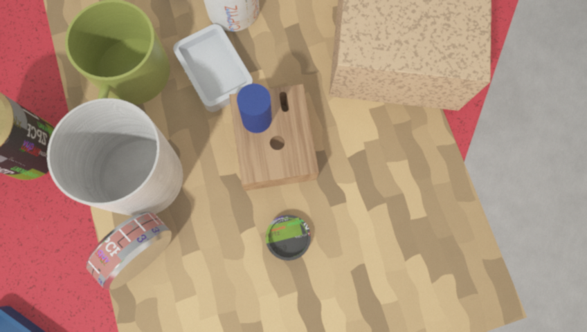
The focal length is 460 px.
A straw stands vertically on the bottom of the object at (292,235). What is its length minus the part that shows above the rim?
0.4 in
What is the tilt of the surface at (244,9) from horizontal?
90 deg
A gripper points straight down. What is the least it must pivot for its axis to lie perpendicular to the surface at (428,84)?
90 deg
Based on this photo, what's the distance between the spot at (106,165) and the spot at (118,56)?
5.5 in
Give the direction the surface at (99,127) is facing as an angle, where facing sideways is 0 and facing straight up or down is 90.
2 deg
